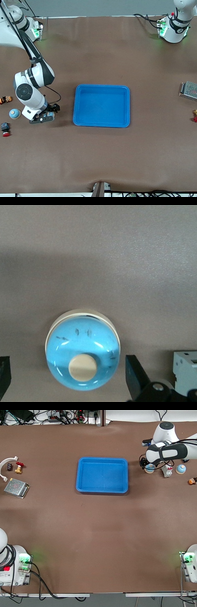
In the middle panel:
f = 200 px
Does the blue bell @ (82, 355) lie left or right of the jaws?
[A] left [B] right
B
